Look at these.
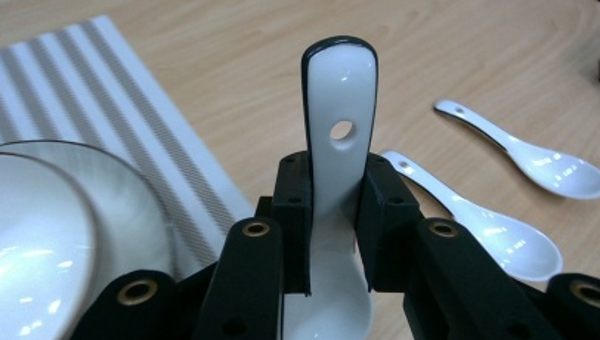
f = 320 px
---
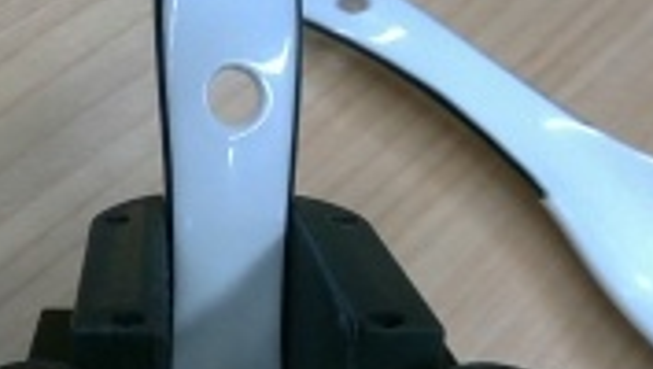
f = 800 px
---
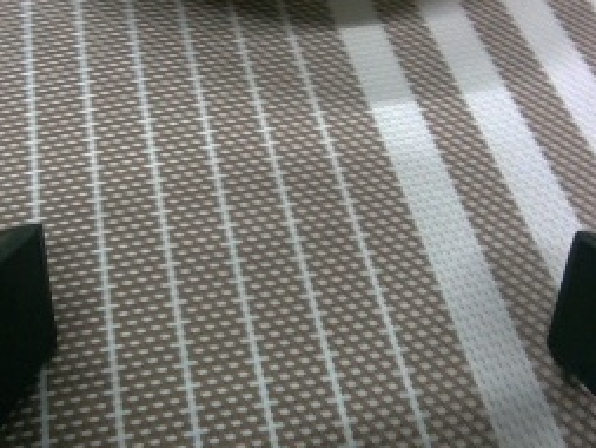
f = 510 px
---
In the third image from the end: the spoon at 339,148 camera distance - 9.0 cm
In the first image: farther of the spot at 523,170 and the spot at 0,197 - the spot at 523,170
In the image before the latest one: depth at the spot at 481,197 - 16.5 cm
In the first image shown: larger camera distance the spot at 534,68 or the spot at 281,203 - the spot at 534,68
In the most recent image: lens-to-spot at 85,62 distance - 11.9 cm
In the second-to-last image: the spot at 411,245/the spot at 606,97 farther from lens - the spot at 606,97
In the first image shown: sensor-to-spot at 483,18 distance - 35.7 cm
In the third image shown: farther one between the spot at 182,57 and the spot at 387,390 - the spot at 182,57
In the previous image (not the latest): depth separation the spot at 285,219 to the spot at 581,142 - 6.4 cm
